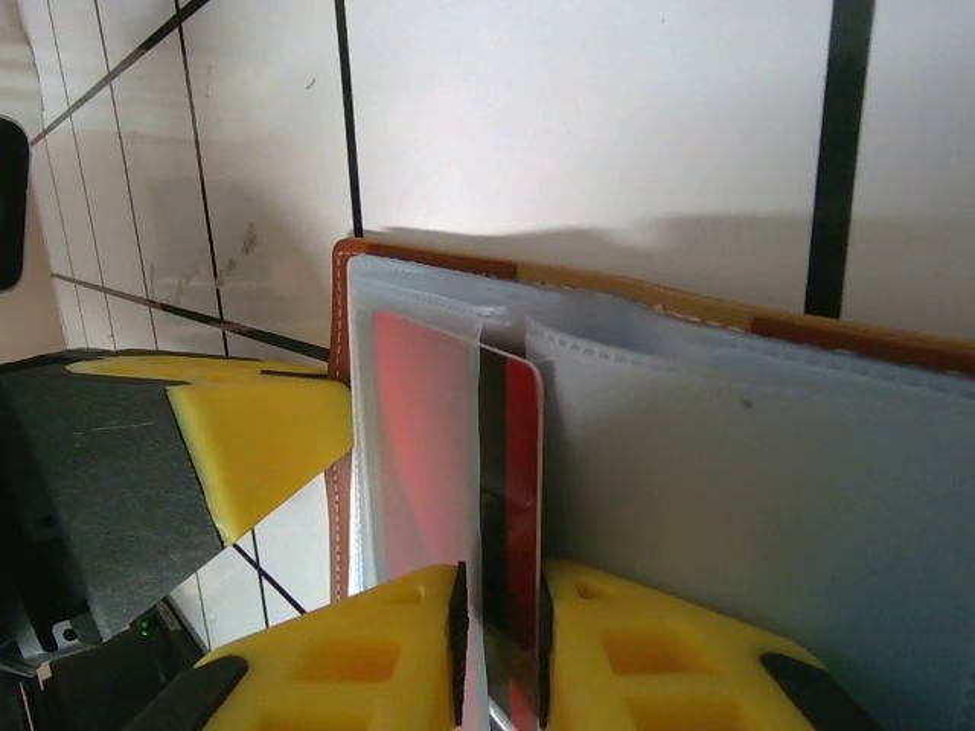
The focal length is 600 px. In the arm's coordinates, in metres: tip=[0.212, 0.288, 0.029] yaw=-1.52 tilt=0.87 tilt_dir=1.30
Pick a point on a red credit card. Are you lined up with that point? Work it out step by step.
Red credit card: pixel (523, 457)
Spot straight below the gripper: (500, 594)
Gap right in the picture ≈ 0.005 m
Gap up in the picture ≈ 0.024 m
Picture right, in the arm's axes = (cos(yaw), sin(yaw)) = (cos(-1.52), sin(-1.52)) = (0.051, -0.999)
Picture up, in the arm's axes = (-sin(yaw), cos(yaw)) = (0.999, 0.051)
Move = gap right * picture right + gap up * picture up = 0.005 * (0.051, -0.999) + 0.024 * (0.999, 0.051) = (0.024, -0.004) m
New position = tip + move = (0.212, 0.288) + (0.024, -0.004) = (0.236, 0.284) m
Length of the move = sqrt(0.024^2 + (-0.004)^2) = 0.024 m
Lined up (within 0.02 m)? 0.024 >= 0.02, so no
